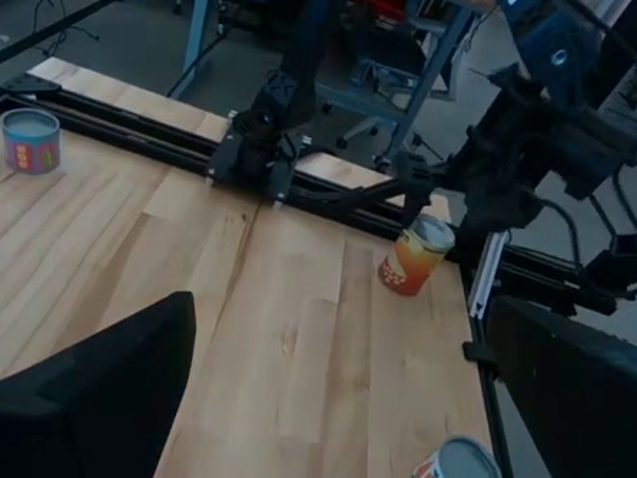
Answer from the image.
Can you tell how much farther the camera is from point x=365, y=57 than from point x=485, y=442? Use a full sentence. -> From the camera, point x=365, y=57 is more distant than point x=485, y=442 by 1.909 meters.
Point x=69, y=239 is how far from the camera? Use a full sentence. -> The camera is separated from point x=69, y=239 by 0.531 meters.
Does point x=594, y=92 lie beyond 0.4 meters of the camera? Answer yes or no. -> yes
